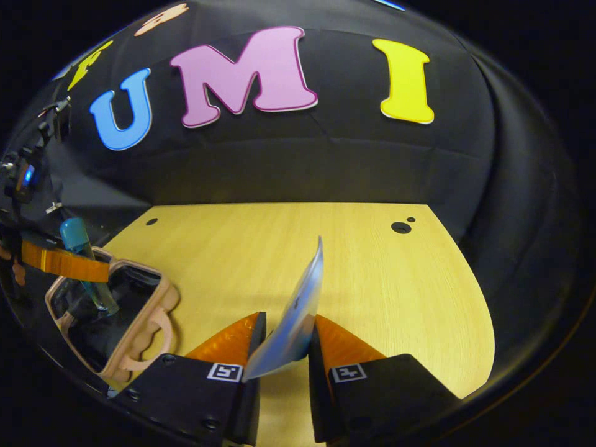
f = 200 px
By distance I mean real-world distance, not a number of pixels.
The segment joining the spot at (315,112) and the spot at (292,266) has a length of 40 centimeters.
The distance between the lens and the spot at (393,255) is 39 centimeters.
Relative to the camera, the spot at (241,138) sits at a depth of 46 centimeters.
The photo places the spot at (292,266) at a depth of 39 centimeters.
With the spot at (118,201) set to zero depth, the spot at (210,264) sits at -20 centimeters.
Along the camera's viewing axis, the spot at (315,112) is 40 centimeters out.
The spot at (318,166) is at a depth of 51 centimeters.
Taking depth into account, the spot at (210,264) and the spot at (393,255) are 41 centimeters apart.
